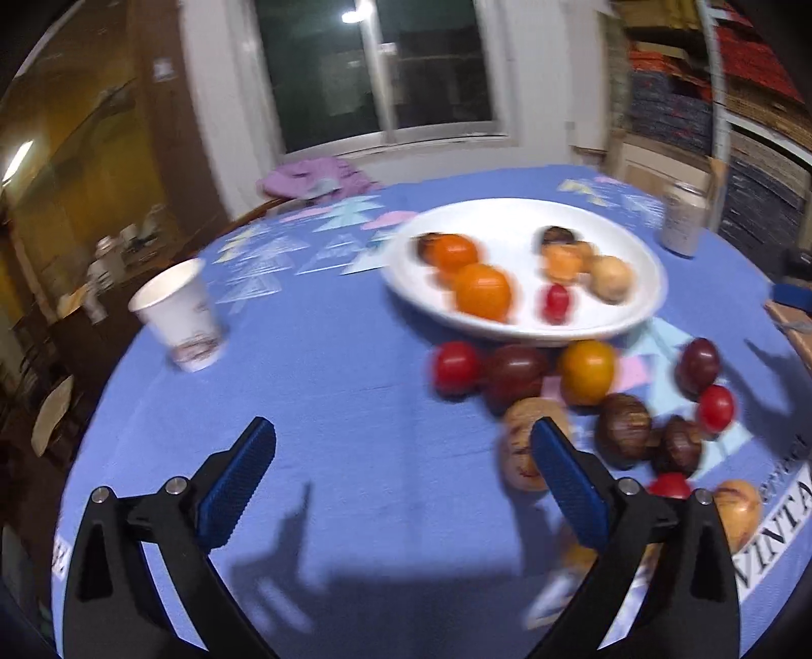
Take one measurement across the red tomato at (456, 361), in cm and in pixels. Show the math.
Real span ≈ 3.1 cm
Edge pixels: (456, 341), (456, 396)
Span in pixels = 396 - 341 = 55 px
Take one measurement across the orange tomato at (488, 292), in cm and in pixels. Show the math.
Real span ≈ 4.0 cm
Edge pixels: (453, 282), (512, 299)
Span in pixels = √((512 - 453)² + (299 - 282)²) = 61 px
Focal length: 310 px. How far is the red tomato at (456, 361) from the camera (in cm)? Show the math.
Distance = focal length × real span / span in pixels = 310 × 3.1 / 55 = 17.5 cm
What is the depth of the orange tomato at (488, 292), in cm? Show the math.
Distance = focal length × real span / span in pixels = 310 × 4.0 / 61 = 20.3 cm
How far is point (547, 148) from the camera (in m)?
1.18
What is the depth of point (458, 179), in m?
0.53
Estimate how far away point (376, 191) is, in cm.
52.5
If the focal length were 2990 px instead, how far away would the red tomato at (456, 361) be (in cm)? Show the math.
Distance = focal length × real span / span in pixels = 2990 × 3.1 / 55 = 168.5 cm
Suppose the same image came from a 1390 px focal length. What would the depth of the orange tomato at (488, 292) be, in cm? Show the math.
Distance = focal length × real span / span in pixels = 1390 × 4.0 / 61 = 91.1 cm
